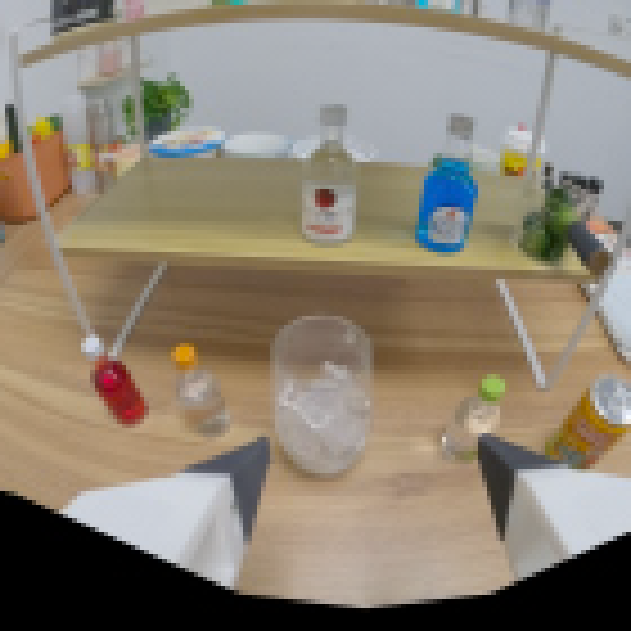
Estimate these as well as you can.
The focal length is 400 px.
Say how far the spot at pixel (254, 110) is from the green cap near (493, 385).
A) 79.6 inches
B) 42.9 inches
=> A
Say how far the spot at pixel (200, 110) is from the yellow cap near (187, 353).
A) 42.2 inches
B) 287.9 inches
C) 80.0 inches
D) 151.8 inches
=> C
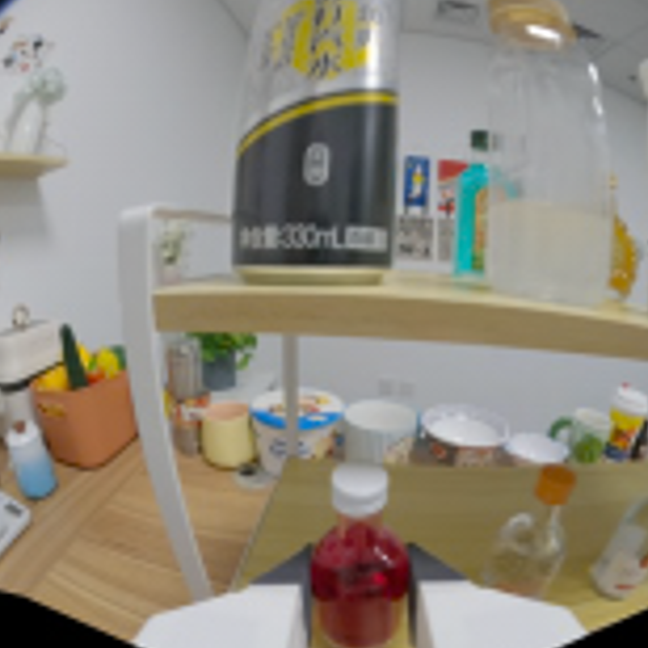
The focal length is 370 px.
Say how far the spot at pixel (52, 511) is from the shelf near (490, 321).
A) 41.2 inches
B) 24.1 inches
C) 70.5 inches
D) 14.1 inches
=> B
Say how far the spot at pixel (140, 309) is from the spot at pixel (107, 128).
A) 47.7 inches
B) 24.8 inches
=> A
